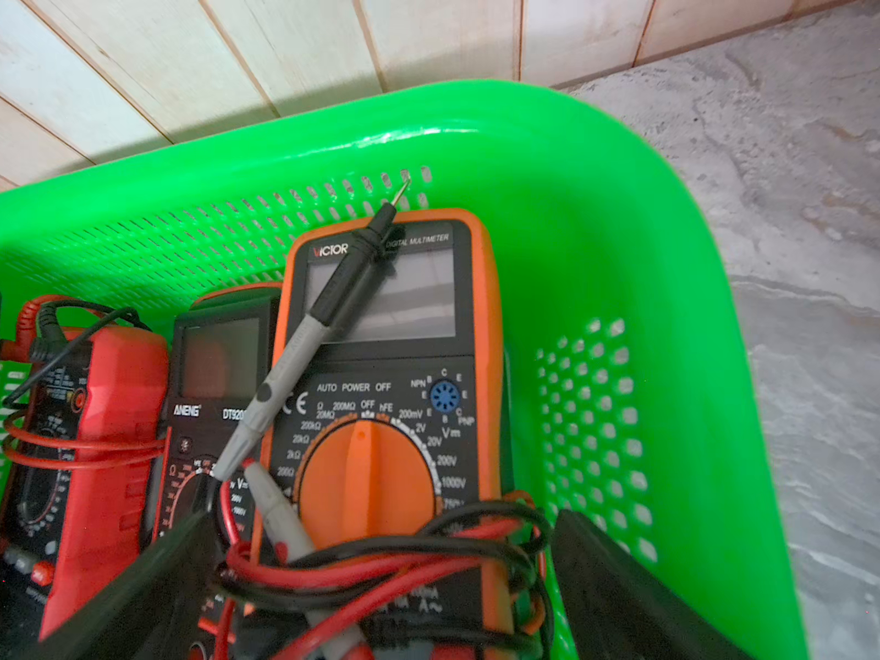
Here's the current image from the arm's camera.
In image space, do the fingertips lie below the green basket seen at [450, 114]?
Yes.
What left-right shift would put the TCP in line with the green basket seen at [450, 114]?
Roughly 1.9 centimetres to the right.
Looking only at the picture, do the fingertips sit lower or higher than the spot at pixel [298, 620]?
The fingertips are higher in the picture.
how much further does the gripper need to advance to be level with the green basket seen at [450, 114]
Estimated 6.5 centimetres.
